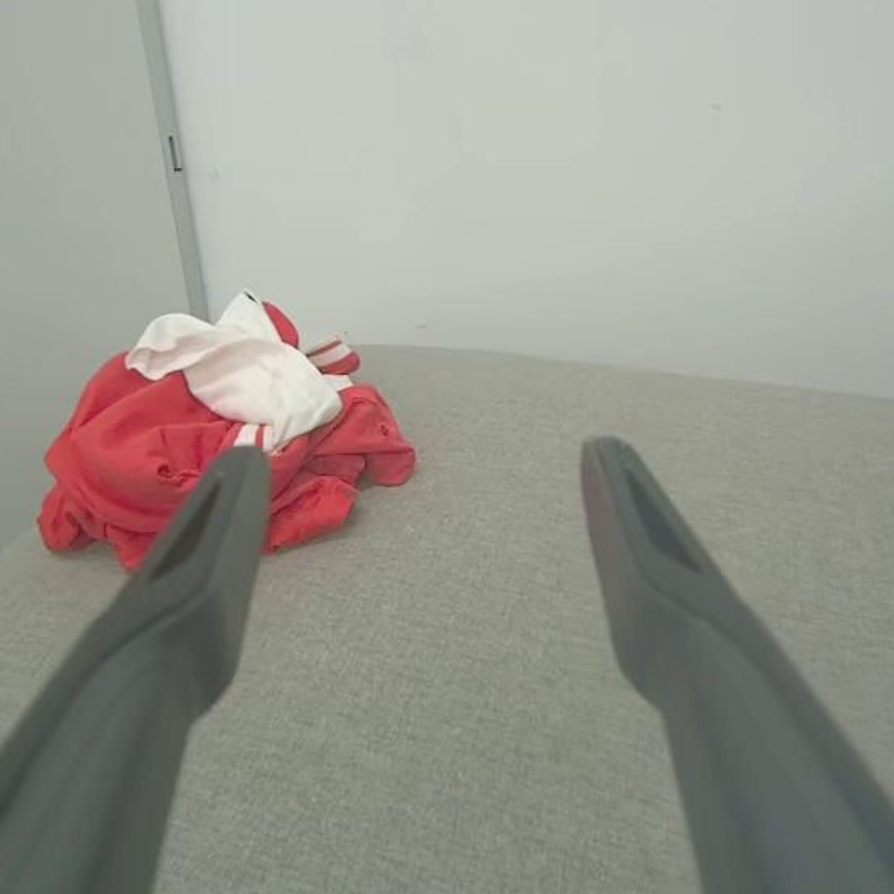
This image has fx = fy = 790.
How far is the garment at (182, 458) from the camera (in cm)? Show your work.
True size ≈ 16.5 cm
Edge pixels: (41, 512), (372, 387)
Size in the image = √((372 - 41)² + (512 - 387)²) = 354 px
Distance = focal length · true size / size in the image = 790 · 16.5 / 354 = 36.8 cm
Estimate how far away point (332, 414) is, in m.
0.37
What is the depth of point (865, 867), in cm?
5.4
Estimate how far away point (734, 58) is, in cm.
63.0
